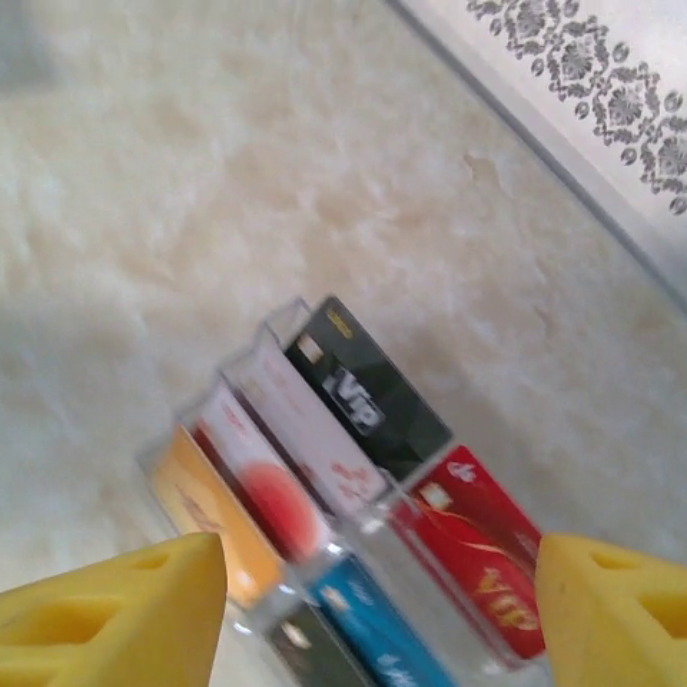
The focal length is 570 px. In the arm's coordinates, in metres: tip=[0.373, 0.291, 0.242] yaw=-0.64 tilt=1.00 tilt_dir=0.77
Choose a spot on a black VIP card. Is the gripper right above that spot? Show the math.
Black VIP card: at (337, 357)
Where the gripper would land: (275, 637)
Error right in the picture ≈ 0.010 m
Error up in the picture ≈ 0.110 m
Picture right, in the arm's axes = (cos(yaw), sin(yaw)) = (cos(-0.64), sin(-0.64)) = (0.802, -0.597)
Picture up, in the arm's axes = (-sin(yaw), cos(yaw)) = (0.597, 0.802)
Move = error right × picture right + error up × picture up = 0.010 × (0.802, -0.597) + 0.110 × (0.597, 0.802) = (0.074, 0.082) m
New position = tip + move = (0.373, 0.291) + (0.074, 0.082) = (0.447, 0.373) m
Length of the move = √(0.074² + 0.082²) = 0.110 m
Lined up (within 0.02 m)? 0.110 ≥ 0.02, so no
